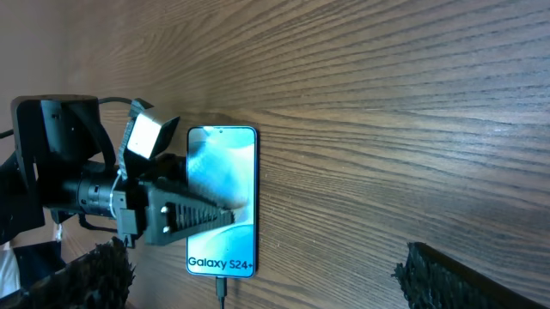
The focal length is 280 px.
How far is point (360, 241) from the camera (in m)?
0.222
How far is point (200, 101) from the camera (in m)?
0.360
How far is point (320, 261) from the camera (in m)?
0.245
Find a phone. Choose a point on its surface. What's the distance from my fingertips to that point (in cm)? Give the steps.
Where the fingertips would meet: at (271, 255), depth ≈ 9.5 cm
Phone: at (222, 148), depth ≈ 29.0 cm
Forward = object depth - fingertip depth = 29.0 - 9.5 = 19.5 cm
Right of the fingertips ≈ -5.2 cm
Down from the fingertips ≈ -3.9 cm
Total distance = √(forward² + right² + down²) = √(19.5² + (-5.2)² + (-3.9)²) = 20.6 cm
